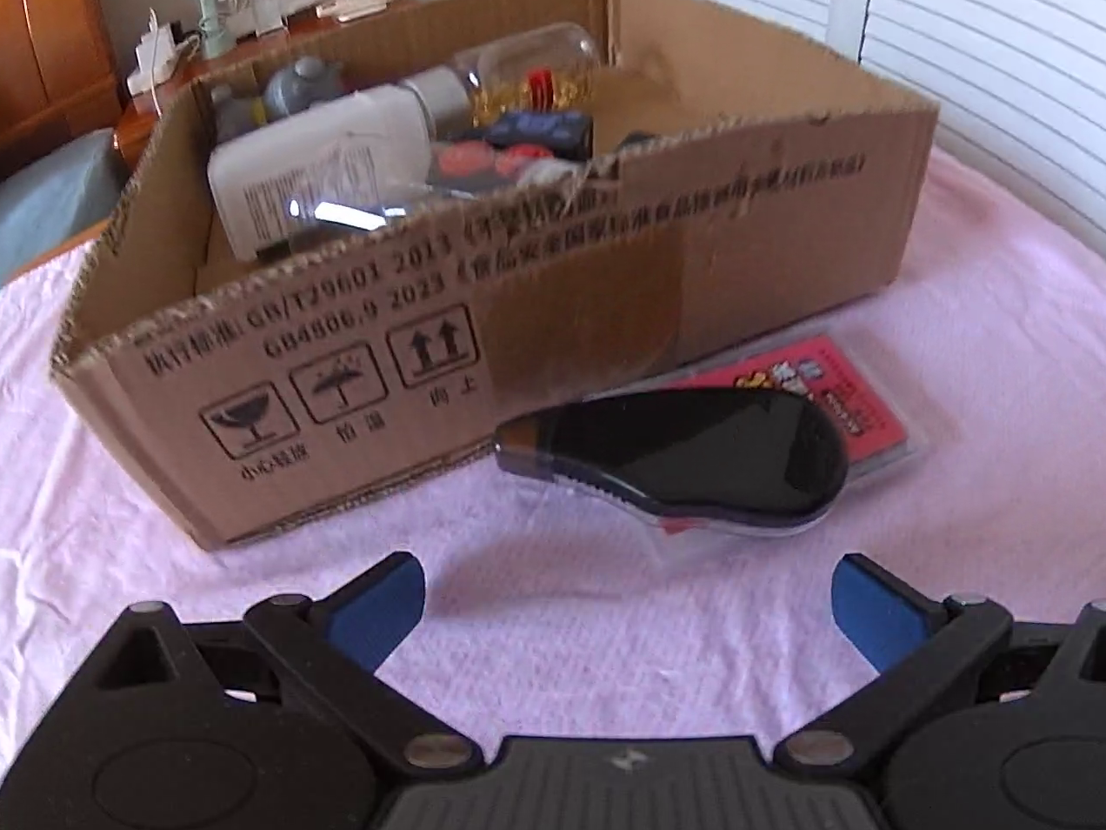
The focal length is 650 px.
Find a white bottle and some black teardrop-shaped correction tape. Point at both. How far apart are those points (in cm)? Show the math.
White bottle: at (314, 178), depth ≈ 20.1 cm
Black teardrop-shaped correction tape: at (688, 452), depth ≈ 15.3 cm
Offset in the image plane ≈ 15.5 cm
Depth offset = 20.1 - 15.3 = 4.8 cm
Total distance = sqrt(offset in the image plane^2 + depth offset^2) = sqrt(15.5^2 + 4.8^2) = 16.2 cm
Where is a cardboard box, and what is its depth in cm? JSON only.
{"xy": [549, 309], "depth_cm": 15.6}
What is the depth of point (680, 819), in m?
0.050
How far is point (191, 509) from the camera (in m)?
0.140
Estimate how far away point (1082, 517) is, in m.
0.163
